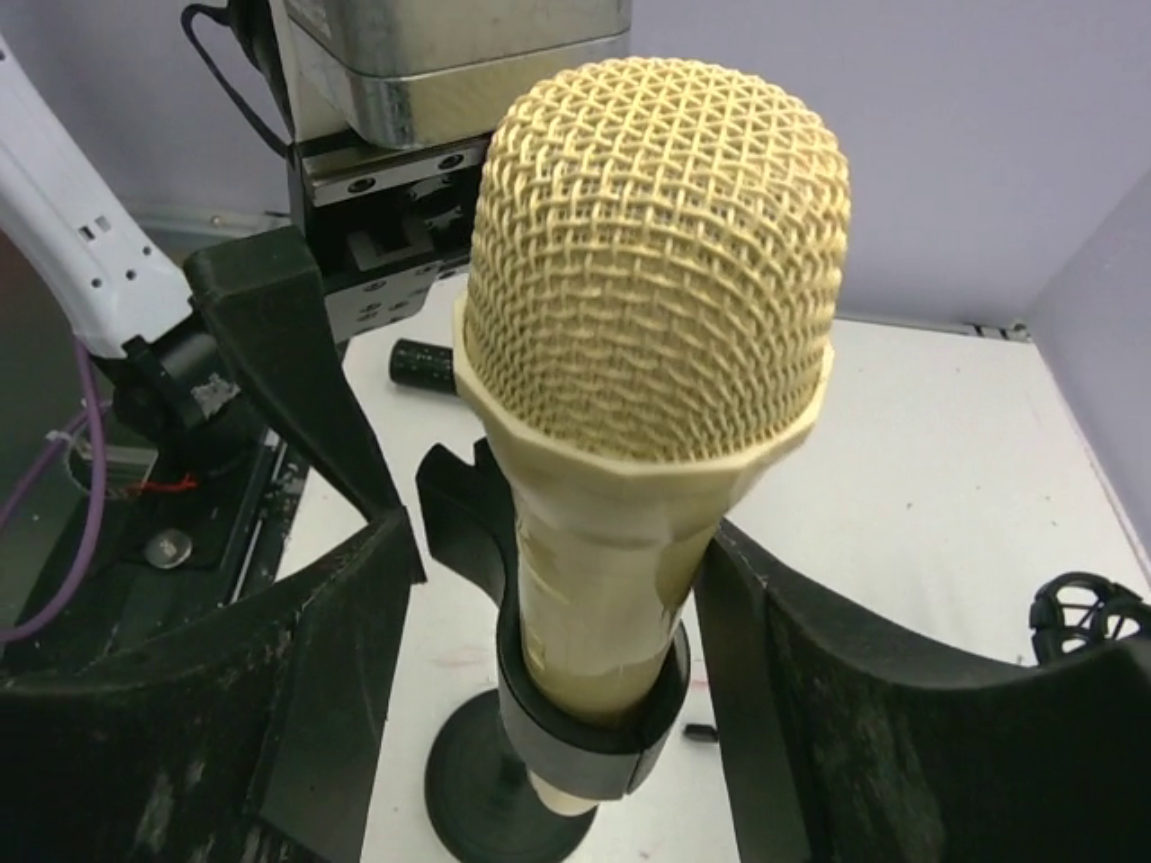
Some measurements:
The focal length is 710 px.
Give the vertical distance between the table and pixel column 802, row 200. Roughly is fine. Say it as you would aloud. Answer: Forty-five centimetres.
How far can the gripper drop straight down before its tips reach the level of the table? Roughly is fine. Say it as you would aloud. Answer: Thirty-six centimetres.
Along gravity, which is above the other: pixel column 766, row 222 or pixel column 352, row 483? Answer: Pixel column 766, row 222.
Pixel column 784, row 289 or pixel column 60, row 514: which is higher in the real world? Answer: Pixel column 784, row 289.
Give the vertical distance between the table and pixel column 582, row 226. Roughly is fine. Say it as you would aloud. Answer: Forty-four centimetres.
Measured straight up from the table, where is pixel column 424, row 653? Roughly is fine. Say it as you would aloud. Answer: Zero centimetres.
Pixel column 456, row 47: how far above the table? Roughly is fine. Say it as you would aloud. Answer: Forty-four centimetres.
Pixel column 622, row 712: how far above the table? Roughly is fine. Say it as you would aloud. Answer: Thirty-three centimetres.
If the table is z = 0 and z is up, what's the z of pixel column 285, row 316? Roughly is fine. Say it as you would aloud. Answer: Thirty-eight centimetres.
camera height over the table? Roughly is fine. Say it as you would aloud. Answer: Forty-nine centimetres.
